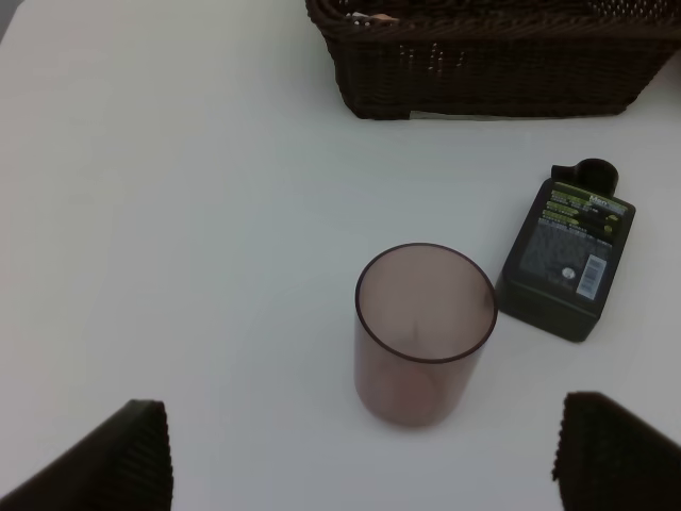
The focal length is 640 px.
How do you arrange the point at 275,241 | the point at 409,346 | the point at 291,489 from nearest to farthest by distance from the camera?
the point at 291,489
the point at 409,346
the point at 275,241

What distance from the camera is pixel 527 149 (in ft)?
1.632

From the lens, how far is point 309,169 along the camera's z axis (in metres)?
0.480

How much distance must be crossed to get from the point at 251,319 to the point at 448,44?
0.225 meters

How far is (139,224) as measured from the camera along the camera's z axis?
0.445m

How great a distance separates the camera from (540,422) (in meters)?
0.365

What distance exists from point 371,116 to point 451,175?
0.082 meters

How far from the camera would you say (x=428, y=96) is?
1.595 ft

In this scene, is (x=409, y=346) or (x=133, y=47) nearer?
(x=409, y=346)

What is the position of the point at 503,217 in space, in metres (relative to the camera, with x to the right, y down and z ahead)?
(0.111, -0.028, 0.456)

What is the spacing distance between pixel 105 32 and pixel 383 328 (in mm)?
395

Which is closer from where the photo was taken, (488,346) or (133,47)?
(488,346)

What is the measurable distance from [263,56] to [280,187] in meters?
0.154

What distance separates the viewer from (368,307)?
1.069 ft

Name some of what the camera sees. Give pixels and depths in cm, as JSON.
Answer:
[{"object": "cup", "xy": [425, 333], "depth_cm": 36.5}]

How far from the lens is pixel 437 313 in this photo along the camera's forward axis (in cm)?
34.8

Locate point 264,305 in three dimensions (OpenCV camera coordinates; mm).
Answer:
(-52, 30, 408)

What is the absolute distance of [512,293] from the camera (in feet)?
1.286
